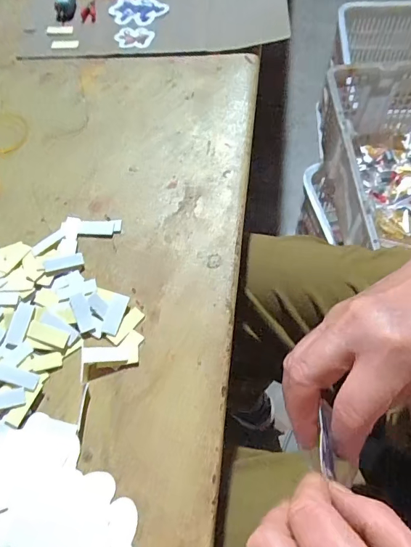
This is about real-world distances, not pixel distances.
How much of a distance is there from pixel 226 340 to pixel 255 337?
0.465 feet

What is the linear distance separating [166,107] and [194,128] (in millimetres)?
35

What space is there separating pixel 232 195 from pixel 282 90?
1197 millimetres

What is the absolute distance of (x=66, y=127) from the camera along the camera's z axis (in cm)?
37.1

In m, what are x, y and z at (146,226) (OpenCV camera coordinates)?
(-0.047, -0.037, 0.324)

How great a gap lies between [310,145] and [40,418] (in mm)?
1198

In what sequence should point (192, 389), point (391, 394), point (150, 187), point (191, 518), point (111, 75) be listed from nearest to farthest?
point (391, 394), point (191, 518), point (192, 389), point (150, 187), point (111, 75)

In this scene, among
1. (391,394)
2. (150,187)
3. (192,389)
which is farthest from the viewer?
(150,187)

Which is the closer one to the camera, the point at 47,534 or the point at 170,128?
the point at 47,534

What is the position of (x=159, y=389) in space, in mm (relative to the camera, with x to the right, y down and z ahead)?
(-30, 77, 266)

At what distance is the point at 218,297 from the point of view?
0.294 metres

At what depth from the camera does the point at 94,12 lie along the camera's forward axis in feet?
1.400

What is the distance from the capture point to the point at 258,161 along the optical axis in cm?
121.9

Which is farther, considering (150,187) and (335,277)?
(335,277)

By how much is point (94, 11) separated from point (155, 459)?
1.438 ft

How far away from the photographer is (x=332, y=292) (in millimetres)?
406

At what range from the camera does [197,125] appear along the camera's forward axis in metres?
0.366

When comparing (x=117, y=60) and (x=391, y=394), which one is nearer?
(x=391, y=394)

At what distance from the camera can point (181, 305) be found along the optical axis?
11.53 inches

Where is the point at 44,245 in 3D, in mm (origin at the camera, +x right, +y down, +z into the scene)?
(-123, -21, 310)

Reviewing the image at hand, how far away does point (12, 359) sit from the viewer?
0.267 m

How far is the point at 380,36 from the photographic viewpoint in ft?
3.849

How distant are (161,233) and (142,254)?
2.3 cm
